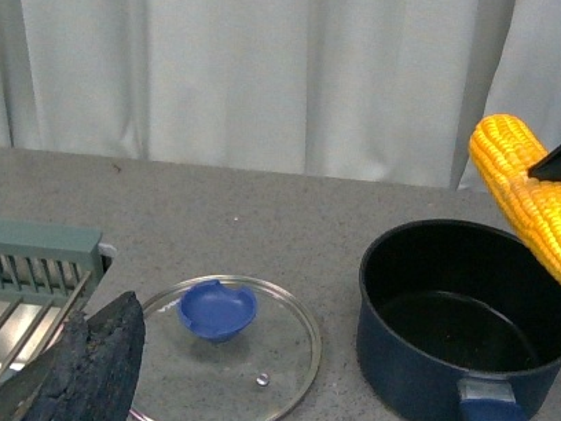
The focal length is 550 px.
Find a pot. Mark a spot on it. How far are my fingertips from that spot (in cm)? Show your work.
Where the fingertips would meet: at (372, 312), depth ≈ 10.2 cm
Pot: at (469, 330), depth ≈ 48.9 cm
Forward = object depth - fingertip depth = 48.9 - 10.2 = 38.7 cm
Right of the fingertips ≈ 12.5 cm
Down from the fingertips ≈ 8.7 cm
Total distance = √(forward² + right² + down²) = √(38.7² + 12.5² + 8.7²) = 41.6 cm
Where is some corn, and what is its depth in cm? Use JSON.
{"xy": [545, 211], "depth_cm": 33.9}
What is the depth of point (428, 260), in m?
0.501
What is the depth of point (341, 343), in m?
0.477
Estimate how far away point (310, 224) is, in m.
0.625
